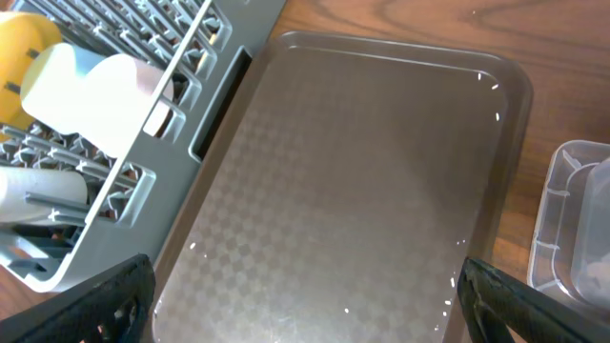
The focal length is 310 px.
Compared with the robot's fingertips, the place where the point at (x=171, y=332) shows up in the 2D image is lower.
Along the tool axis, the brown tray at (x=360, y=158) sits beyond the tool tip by 9 inches.
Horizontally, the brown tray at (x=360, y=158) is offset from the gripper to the right.
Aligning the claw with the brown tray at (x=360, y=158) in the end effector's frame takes 2 inches to the right and 2 inches down.
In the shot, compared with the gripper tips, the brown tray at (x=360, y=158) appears higher.
